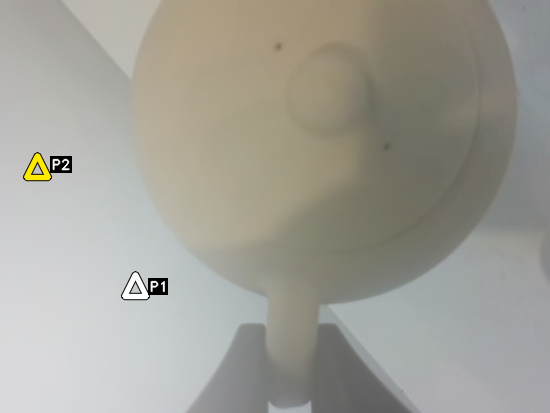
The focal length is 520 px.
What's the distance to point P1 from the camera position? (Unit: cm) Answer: 38.2 cm
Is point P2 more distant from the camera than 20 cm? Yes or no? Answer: Yes
